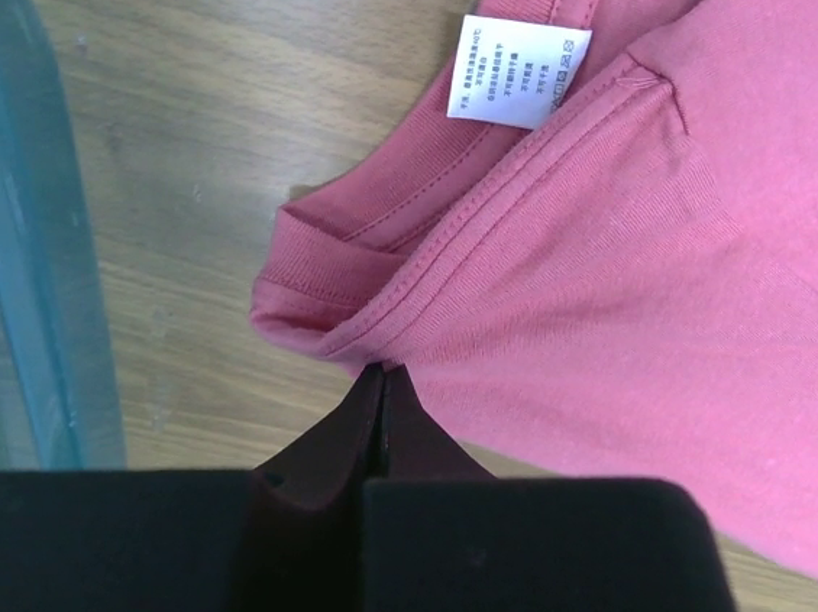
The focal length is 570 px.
What gripper opening do I need for the white tag seen at [516, 68], in centimetres? Return JSON.
=> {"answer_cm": 3.0}
Which sits in front relative to the camera, the pink shirt seen at [618, 290] or the white tag seen at [516, 68]? Return JSON.
=> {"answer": "white tag"}
